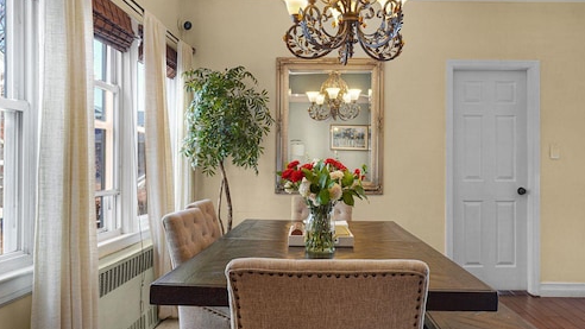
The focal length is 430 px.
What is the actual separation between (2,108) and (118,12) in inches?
40.5

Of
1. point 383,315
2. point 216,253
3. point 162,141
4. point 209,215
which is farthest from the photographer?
point 162,141

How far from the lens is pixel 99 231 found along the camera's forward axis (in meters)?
2.69

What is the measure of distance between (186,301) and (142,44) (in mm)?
2150

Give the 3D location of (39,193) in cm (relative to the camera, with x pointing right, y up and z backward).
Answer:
(-104, -12, -185)

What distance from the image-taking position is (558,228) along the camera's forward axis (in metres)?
3.72

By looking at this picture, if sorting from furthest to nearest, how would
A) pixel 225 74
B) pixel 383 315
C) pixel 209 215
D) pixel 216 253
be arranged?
pixel 225 74, pixel 209 215, pixel 216 253, pixel 383 315

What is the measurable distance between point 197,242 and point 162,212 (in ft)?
2.87

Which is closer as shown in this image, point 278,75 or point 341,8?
point 341,8

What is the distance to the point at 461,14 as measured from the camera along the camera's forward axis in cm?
381

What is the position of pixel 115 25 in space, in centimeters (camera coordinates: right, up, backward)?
(-103, 82, -261)

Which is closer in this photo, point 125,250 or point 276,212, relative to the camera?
point 125,250

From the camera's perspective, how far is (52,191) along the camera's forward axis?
1.87 metres

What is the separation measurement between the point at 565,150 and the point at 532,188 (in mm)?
463

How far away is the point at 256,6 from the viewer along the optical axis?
392 cm

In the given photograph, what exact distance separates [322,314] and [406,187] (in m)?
2.93

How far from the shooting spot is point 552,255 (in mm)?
3714

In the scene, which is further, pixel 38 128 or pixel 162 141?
pixel 162 141

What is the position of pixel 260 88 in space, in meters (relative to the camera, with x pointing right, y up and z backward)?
(-0.28, 0.69, -3.92)

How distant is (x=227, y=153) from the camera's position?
3345 mm

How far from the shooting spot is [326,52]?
221 centimetres

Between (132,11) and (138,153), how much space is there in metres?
0.95

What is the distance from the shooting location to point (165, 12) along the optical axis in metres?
3.50
